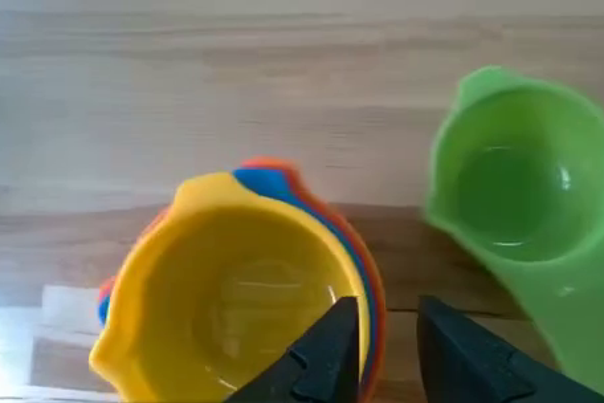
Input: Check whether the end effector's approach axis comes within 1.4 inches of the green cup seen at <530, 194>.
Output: no
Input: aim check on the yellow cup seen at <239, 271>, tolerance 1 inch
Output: no
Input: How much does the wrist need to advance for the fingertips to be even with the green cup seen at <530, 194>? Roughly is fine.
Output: 3 inches
